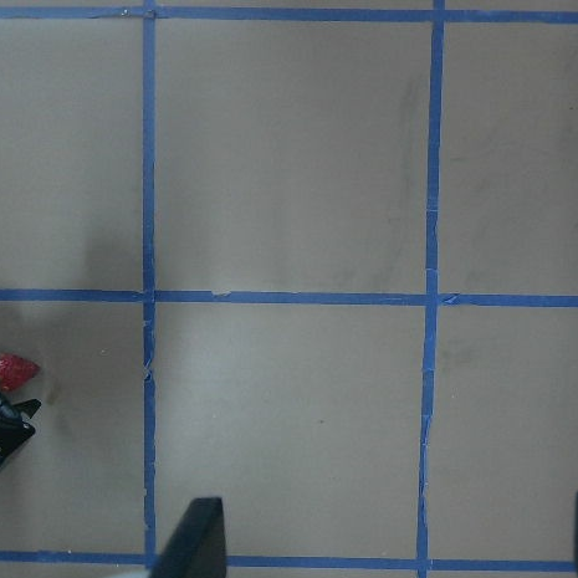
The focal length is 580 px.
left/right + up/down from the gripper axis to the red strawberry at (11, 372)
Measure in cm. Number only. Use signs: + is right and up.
-29.7, -3.4
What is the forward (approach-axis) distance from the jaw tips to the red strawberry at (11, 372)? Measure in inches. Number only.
12.3
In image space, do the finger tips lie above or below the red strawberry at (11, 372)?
below
